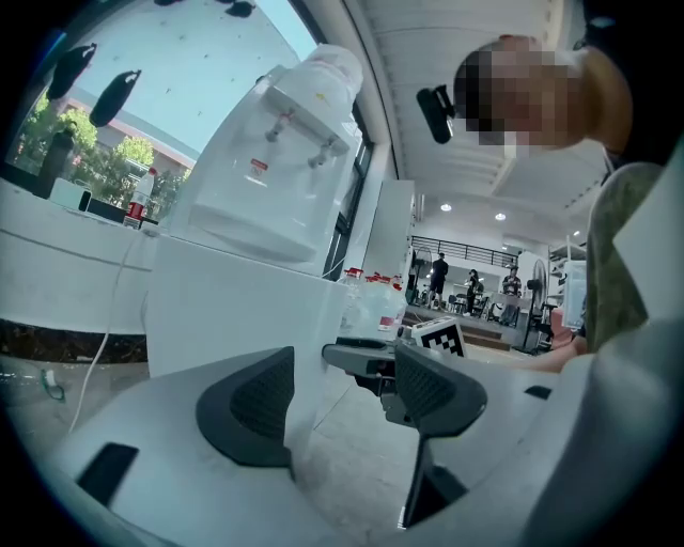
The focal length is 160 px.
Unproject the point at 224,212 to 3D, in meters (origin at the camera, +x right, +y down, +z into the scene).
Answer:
(-0.172, -0.086, 0.193)

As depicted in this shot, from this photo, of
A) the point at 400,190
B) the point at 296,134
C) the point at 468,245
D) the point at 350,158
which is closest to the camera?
the point at 296,134

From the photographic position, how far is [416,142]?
2101mm

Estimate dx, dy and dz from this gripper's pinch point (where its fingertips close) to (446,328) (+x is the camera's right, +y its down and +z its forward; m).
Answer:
(0.120, 0.018, 0.068)

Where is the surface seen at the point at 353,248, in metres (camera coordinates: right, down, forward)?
(0.099, -0.285, 1.917)

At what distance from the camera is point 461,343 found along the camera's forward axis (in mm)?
170

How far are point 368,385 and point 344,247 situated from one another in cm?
181.5

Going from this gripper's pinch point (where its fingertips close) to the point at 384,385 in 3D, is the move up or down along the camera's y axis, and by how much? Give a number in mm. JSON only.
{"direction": "down", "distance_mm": 106}

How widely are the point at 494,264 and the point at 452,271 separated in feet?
5.70

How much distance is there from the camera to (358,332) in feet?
3.44

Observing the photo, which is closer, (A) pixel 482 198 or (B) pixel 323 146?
(B) pixel 323 146

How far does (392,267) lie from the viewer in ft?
5.64

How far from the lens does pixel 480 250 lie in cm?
509.3

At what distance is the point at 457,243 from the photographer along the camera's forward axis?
5261 mm

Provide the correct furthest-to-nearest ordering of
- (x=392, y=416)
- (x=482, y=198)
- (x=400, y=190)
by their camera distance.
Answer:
(x=482, y=198), (x=400, y=190), (x=392, y=416)

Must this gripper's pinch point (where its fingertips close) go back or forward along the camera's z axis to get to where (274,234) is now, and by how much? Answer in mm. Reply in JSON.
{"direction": "forward", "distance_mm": 134}

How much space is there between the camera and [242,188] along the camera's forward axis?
9.55 inches

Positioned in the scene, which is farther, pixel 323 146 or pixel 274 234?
pixel 323 146

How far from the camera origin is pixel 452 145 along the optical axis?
186.9 cm

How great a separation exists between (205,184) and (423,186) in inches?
143.46

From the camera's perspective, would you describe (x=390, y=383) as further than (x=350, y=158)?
No

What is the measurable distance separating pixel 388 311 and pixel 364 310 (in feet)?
0.52

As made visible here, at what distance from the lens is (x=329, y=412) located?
0.39 meters

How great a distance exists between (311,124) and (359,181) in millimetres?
1952

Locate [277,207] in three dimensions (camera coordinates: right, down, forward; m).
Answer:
(-0.134, -0.128, 0.295)

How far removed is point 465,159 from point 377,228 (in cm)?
212.8

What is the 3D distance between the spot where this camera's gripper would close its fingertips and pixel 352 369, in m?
0.11
